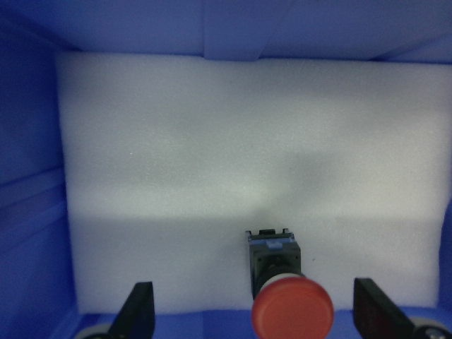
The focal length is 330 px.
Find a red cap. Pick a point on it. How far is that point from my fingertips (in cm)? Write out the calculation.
Where the fingertips would meet: at (251, 287), depth ≈ 16.0 cm
Red cap: at (292, 307), depth ≈ 15.3 cm
Forward = object depth - fingertip depth = 15.3 - 16.0 = -0.7 cm
Right of the fingertips ≈ 1.9 cm
Down from the fingertips ≈ 0.7 cm
Total distance = √(forward² + right² + down²) = √((-0.7)² + 1.9² + 0.7²) = 2.1 cm
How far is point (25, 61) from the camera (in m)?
0.170
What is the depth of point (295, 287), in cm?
15.3
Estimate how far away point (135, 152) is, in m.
0.213
